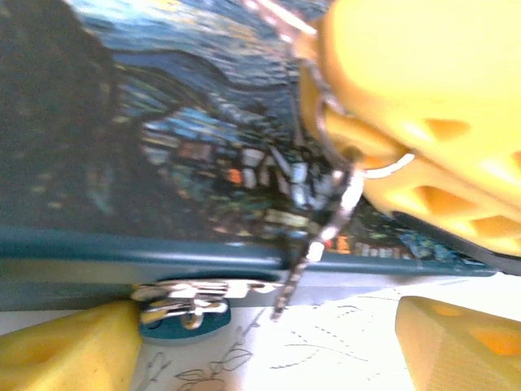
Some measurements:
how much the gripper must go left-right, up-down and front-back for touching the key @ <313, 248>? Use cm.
0.6 cm to the right, 4.2 cm up and 2.7 cm back to reach the key @ <313, 248>.
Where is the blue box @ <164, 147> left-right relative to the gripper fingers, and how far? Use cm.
About 1.6 cm to the left.
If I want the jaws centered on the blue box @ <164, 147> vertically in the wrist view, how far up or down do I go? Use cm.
About 5.8 cm up.
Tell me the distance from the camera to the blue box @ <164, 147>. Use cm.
I'd say 4.7 cm.
